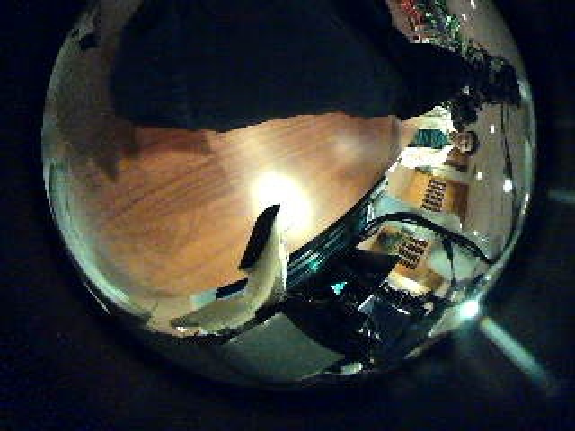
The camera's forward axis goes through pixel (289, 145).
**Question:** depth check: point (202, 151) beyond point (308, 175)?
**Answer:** no

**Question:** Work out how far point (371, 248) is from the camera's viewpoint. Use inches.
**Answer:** 119.0in

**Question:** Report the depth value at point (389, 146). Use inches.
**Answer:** 9.7in

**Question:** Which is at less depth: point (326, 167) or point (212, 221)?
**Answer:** point (212, 221)

